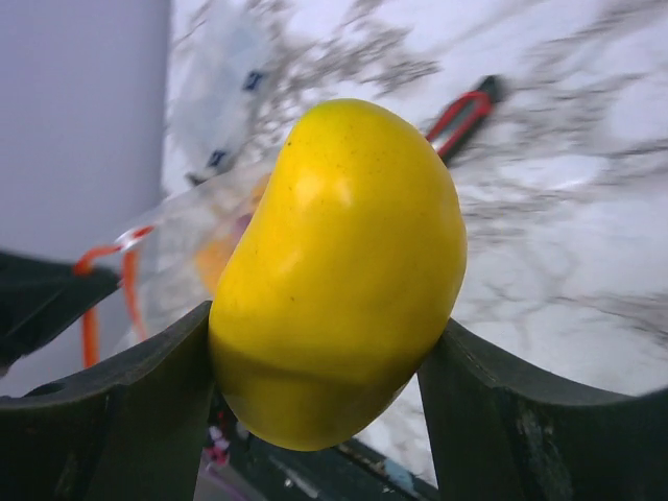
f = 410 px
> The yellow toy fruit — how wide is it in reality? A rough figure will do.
6 centimetres.
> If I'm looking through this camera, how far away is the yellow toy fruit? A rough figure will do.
9 centimetres.
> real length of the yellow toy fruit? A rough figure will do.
10 centimetres.
